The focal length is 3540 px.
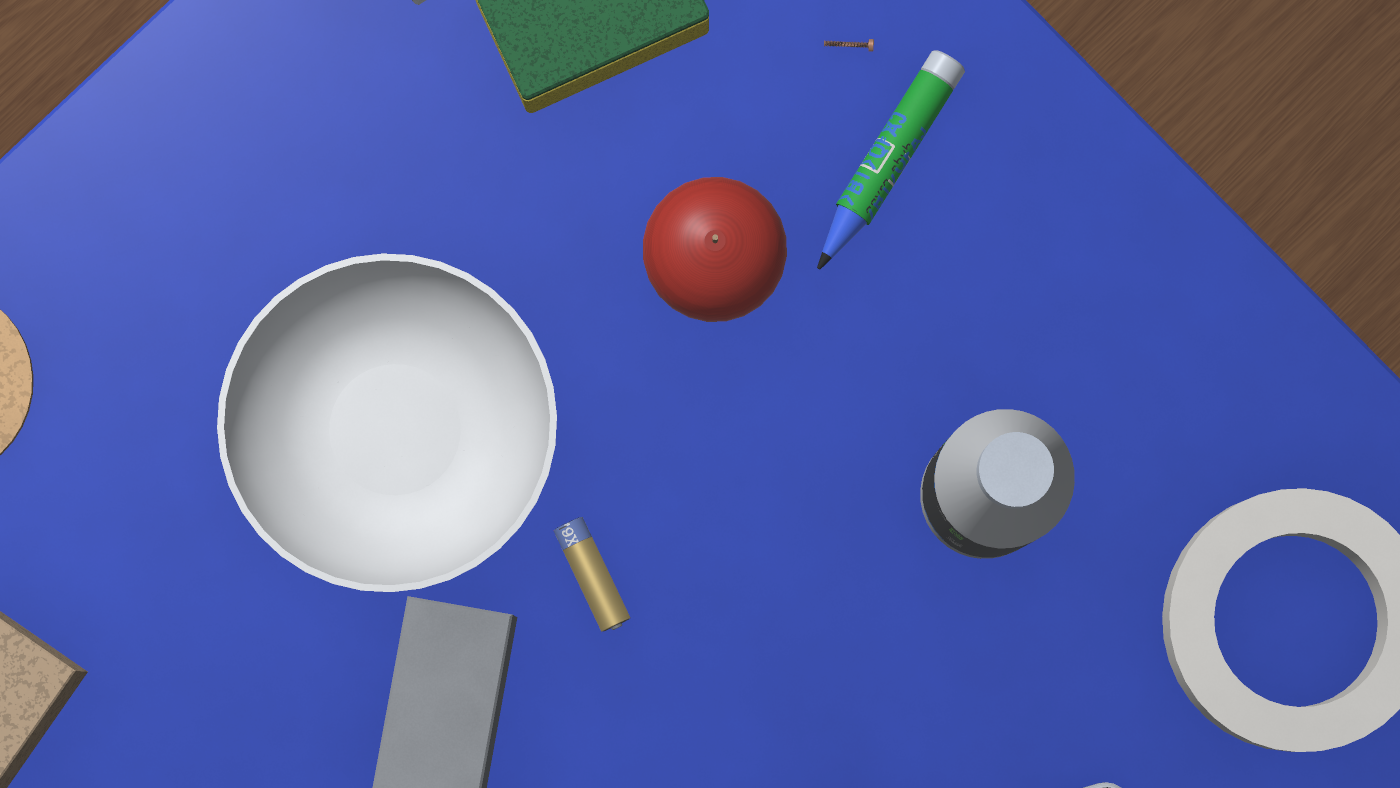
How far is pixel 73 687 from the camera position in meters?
1.557

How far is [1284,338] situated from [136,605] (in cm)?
52.5

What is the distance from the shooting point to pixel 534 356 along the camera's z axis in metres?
1.539

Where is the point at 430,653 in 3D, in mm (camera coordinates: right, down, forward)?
(-116, 112, 1526)

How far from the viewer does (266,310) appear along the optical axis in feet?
5.048

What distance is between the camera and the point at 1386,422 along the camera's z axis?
1.578 metres

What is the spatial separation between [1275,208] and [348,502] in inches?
38.15

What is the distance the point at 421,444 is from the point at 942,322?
0.783ft

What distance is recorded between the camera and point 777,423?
1578 mm

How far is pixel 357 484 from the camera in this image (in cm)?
157.1

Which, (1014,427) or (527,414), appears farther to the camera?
(527,414)

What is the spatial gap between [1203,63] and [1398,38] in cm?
13.2

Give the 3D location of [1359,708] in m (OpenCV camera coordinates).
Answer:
(0.287, 0.137, 1.543)

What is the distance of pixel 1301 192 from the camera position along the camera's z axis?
2358 millimetres

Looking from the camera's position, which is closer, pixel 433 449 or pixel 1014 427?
pixel 1014 427

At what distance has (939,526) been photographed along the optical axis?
152.6cm
